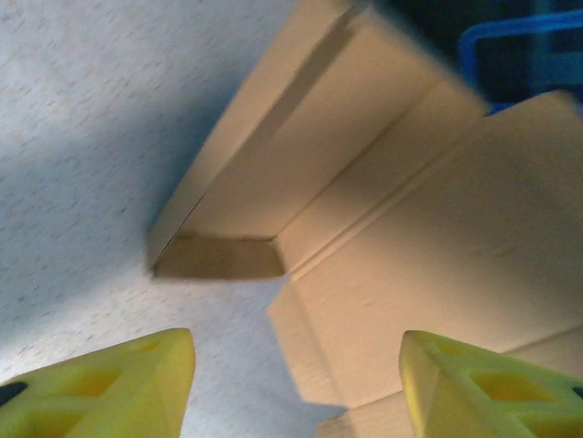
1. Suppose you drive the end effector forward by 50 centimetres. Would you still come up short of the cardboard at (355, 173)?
Nope
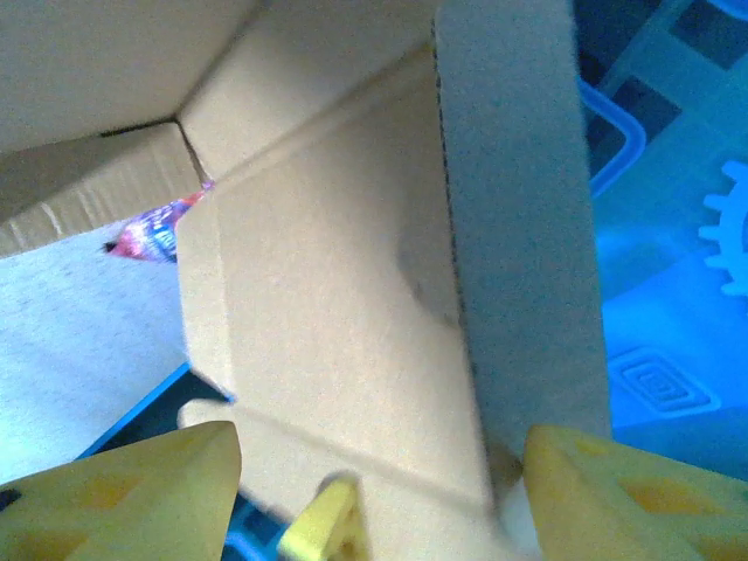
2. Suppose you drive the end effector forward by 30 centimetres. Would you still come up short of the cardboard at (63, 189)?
Nope
